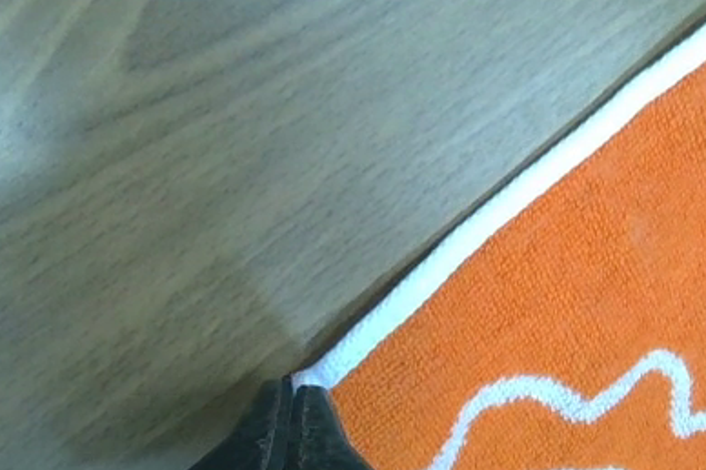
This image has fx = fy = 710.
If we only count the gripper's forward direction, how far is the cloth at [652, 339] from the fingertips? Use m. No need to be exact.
0.03 m
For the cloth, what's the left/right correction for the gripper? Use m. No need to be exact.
0.09 m right
